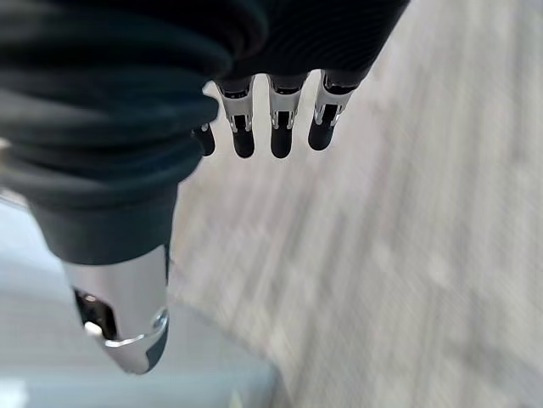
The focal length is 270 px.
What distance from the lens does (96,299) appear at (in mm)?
64

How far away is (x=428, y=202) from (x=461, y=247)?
0.116m

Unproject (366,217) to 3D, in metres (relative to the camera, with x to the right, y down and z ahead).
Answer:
(0.269, 0.001, 0.658)

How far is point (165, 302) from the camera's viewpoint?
0.271 feet

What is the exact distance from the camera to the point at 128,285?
0.066 meters

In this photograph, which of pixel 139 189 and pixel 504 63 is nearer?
pixel 139 189

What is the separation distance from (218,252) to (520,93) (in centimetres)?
86.0

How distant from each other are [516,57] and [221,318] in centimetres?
99.3

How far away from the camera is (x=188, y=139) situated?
0.062 meters

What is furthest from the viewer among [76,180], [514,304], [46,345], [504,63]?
[504,63]

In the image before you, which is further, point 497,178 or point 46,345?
point 497,178

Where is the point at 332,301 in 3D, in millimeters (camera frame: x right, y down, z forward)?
(174, 198, 624)

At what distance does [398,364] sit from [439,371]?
68 mm

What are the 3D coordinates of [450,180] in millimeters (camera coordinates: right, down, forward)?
(433, -81, 602)

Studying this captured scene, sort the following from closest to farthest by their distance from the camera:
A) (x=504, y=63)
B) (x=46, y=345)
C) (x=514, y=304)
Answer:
1. (x=46, y=345)
2. (x=514, y=304)
3. (x=504, y=63)

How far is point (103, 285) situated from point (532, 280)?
0.686 meters

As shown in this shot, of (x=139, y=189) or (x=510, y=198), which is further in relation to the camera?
(x=510, y=198)

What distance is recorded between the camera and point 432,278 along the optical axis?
21.65 inches

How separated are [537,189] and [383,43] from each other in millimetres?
676

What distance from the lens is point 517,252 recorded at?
505mm

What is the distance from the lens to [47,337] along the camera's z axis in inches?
11.68

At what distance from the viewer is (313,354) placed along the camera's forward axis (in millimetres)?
600

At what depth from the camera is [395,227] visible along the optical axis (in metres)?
0.619
